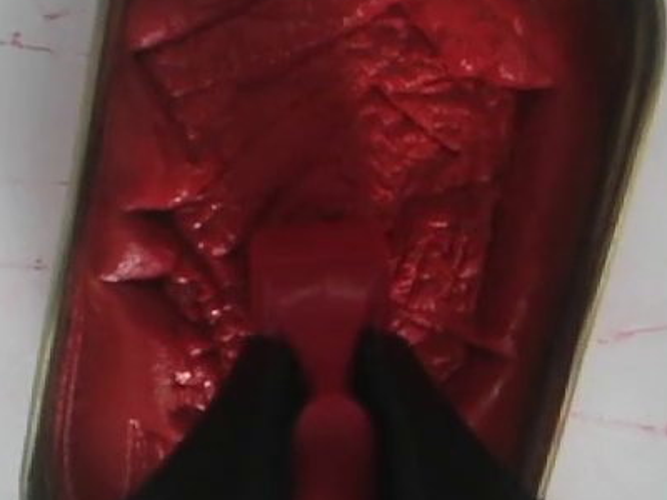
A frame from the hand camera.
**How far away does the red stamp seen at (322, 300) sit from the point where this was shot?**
11.8 centimetres

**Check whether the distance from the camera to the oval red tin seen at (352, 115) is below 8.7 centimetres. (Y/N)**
N

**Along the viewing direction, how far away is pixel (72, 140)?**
14.9 centimetres

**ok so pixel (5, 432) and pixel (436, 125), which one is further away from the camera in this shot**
pixel (5, 432)

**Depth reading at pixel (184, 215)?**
14.1 centimetres

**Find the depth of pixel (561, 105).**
13.4 centimetres

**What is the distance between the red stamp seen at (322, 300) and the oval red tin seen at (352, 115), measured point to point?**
3.9 centimetres

